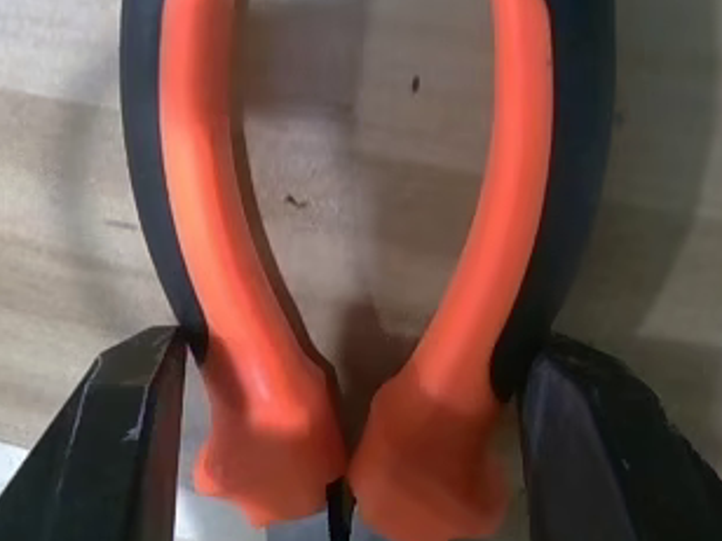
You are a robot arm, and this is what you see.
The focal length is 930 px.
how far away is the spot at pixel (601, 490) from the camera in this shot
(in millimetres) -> The camera is 93 millimetres from the spot at pixel (601, 490).
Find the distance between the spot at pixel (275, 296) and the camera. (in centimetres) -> Estimated at 11.3 centimetres.
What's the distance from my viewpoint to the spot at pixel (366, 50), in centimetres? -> The depth is 12.4 centimetres.
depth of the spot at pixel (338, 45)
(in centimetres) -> 12.4 centimetres, roughly.
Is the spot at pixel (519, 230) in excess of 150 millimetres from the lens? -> No.
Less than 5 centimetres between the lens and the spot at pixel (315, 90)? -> No.
